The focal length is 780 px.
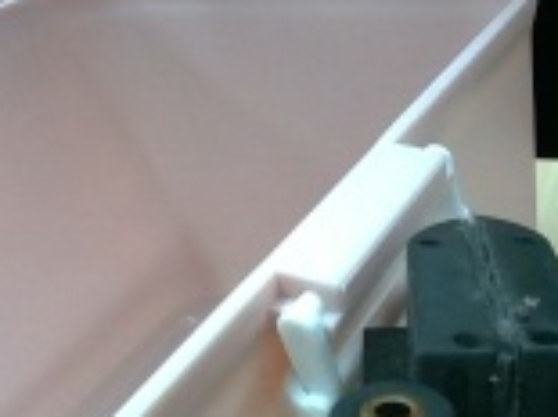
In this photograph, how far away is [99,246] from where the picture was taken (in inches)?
10.83

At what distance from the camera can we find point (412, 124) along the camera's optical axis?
0.370 ft

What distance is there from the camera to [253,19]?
232mm

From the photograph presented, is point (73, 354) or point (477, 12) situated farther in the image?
point (73, 354)

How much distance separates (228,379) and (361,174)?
0.105ft

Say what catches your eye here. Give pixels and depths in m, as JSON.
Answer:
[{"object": "pink box", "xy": [12, 339], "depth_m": 0.253}, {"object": "white latch", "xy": [358, 278], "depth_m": 0.082}]

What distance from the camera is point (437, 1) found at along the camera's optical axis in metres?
0.196

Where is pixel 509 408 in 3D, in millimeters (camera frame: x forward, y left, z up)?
(73, -23, -20)

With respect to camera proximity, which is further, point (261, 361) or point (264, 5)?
point (264, 5)

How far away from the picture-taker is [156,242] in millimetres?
293

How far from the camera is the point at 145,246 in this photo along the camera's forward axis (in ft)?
0.950

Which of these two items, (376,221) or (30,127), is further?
(30,127)

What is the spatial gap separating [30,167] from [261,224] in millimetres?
75

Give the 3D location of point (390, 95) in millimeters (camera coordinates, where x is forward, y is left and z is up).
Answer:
(218, -32, 32)

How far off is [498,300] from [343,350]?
18mm

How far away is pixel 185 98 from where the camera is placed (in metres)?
0.263

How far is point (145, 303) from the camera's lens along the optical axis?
0.292 m

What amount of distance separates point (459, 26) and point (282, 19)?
54mm
